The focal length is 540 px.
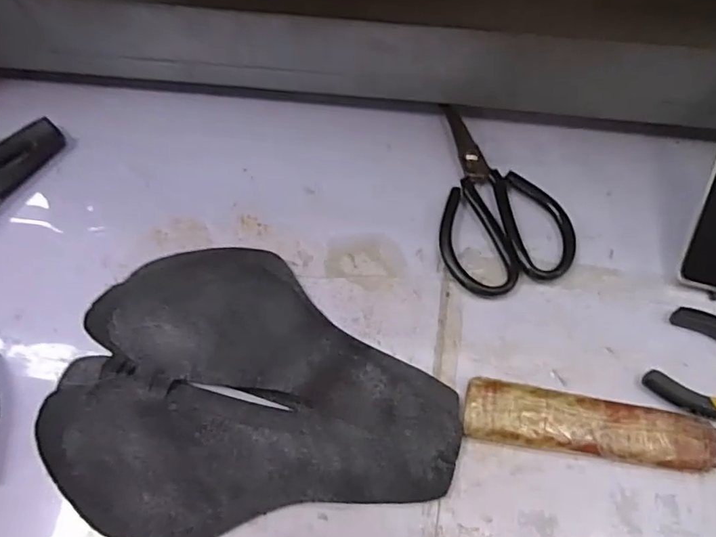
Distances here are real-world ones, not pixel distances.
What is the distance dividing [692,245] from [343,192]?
0.868ft

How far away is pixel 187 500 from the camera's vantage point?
335 mm

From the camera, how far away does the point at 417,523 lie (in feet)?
1.065

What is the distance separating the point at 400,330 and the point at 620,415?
15.9 centimetres

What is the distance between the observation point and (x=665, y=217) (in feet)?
1.358

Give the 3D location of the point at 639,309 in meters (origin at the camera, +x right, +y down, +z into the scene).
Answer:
(0.207, 0.031, 0.382)

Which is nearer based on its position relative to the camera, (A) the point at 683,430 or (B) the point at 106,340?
(A) the point at 683,430

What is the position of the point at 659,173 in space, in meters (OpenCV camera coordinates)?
(0.242, -0.075, 0.430)

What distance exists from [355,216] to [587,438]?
9.43 inches

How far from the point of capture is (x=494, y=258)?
411 mm

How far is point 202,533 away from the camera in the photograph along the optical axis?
12.95 inches

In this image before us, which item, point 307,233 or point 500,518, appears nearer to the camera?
point 500,518

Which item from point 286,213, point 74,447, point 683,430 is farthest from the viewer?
point 286,213

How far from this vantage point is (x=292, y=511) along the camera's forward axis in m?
0.334

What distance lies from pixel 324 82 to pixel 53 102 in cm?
23.2

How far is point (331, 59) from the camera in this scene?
1.465ft

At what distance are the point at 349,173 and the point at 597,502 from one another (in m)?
0.312

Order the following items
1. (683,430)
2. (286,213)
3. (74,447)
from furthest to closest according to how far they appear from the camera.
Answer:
(286,213) > (74,447) > (683,430)

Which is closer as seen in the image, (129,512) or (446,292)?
(129,512)

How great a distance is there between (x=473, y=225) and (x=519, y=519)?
219 mm

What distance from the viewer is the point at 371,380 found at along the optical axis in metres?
0.359

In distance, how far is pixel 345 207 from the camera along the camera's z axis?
0.447 m

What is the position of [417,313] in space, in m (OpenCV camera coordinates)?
(0.044, 0.034, 0.393)
